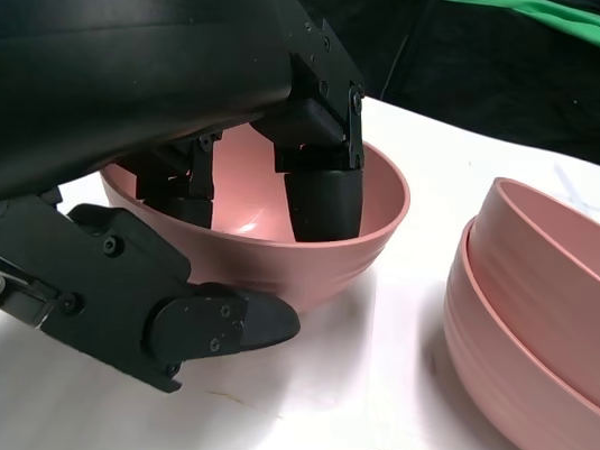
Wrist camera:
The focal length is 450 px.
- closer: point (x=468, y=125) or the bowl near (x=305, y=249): The bowl near (x=305, y=249).
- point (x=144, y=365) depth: 91 mm.
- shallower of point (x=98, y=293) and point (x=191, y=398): Point (x=98, y=293).
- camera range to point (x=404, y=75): 712 mm.
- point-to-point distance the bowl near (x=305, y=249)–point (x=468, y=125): 724 mm.
